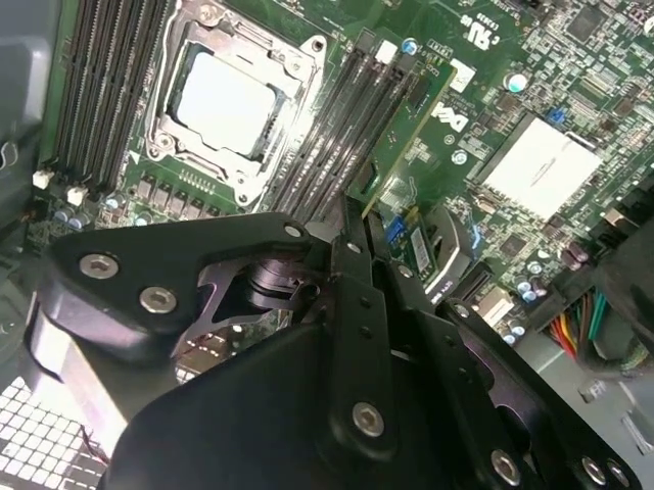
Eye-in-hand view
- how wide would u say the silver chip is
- 0.045 metres
